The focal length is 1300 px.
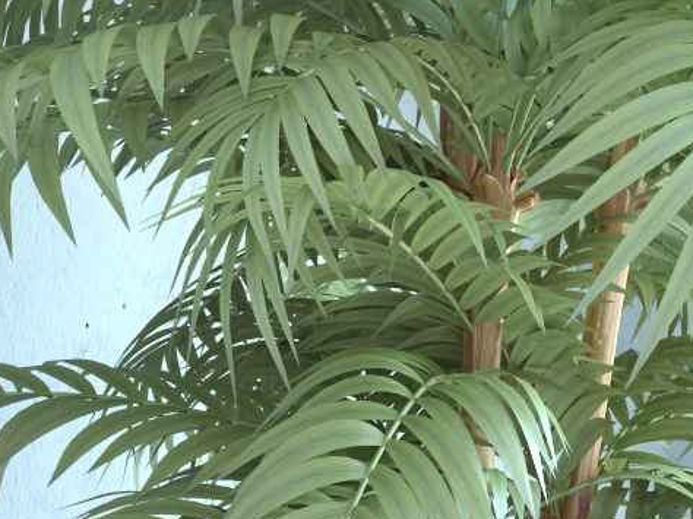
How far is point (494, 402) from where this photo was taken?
2.31 ft

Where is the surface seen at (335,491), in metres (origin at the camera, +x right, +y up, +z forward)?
(-0.01, -0.13, 0.73)

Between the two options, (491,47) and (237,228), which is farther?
(491,47)

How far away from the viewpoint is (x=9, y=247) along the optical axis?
2.11ft

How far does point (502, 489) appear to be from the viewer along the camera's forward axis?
0.80 meters

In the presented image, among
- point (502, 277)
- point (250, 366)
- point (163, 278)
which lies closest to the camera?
point (502, 277)

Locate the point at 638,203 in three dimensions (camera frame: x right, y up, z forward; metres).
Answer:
(0.20, 0.04, 0.87)

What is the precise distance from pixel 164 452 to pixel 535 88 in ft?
4.20

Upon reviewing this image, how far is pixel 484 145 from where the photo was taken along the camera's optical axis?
0.80 m

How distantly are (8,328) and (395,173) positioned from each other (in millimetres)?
1276

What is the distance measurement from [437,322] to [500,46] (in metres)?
0.18

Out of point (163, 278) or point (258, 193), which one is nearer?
point (258, 193)

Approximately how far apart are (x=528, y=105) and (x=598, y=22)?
6.1 inches

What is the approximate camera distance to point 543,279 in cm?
89

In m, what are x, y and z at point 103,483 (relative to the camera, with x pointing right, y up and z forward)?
(-0.35, -0.33, 1.89)

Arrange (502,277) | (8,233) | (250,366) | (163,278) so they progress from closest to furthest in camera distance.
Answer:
1. (8,233)
2. (502,277)
3. (250,366)
4. (163,278)

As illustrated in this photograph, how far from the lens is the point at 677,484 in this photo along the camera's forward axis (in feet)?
2.68

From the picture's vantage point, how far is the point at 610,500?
0.90 metres

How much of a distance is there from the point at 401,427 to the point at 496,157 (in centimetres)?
22

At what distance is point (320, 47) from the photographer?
26.2 inches

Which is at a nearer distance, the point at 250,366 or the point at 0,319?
the point at 250,366

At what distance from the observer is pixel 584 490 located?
882 mm

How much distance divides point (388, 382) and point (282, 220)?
0.15m
